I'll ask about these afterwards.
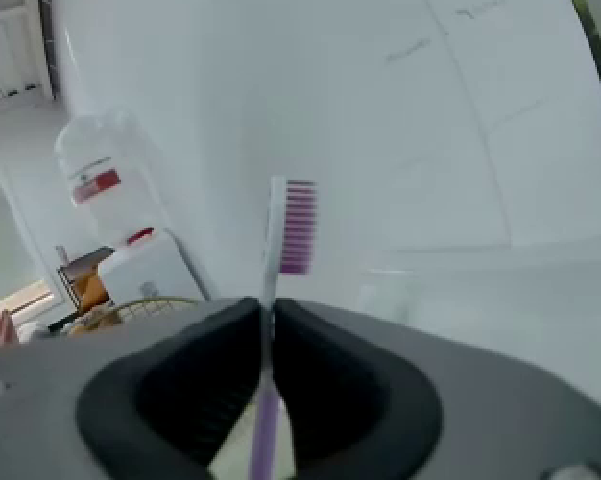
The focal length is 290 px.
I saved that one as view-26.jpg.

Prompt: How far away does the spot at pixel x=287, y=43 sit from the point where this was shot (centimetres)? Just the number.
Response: 26.5

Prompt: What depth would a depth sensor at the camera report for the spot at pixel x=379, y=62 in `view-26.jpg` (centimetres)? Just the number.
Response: 21.7

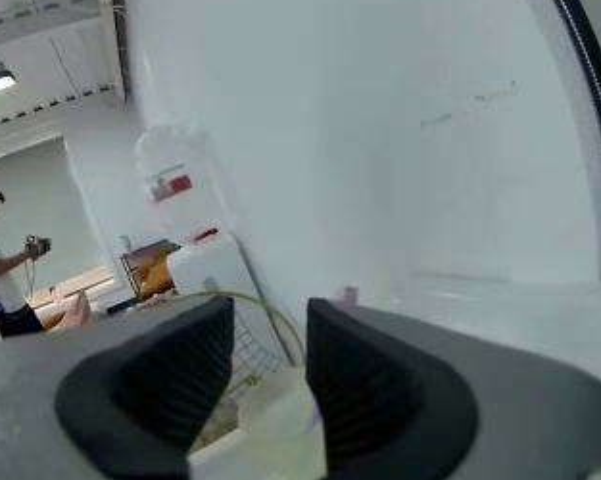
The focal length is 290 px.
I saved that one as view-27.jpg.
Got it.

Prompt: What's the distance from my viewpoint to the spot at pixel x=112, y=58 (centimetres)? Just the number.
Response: 217.8

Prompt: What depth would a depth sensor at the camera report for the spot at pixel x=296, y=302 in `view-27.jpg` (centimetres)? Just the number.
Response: 90.5

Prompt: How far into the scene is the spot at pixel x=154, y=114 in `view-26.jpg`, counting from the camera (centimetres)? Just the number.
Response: 62.1

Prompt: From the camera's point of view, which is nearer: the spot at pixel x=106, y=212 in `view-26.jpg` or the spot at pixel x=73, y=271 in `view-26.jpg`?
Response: spot at pixel x=106, y=212 in `view-26.jpg`

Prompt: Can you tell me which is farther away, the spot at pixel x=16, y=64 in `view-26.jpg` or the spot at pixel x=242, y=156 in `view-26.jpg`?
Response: spot at pixel x=16, y=64 in `view-26.jpg`

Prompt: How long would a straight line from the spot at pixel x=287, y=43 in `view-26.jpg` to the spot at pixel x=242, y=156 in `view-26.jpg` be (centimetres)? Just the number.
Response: 21.2

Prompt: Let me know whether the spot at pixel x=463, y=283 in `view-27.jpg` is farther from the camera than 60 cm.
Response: No.

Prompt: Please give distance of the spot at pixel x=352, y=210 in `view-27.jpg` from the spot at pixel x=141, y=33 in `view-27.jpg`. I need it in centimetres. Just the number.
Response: 181.4

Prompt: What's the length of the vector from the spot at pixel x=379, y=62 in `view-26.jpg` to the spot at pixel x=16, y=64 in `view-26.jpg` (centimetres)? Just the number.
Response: 372.7

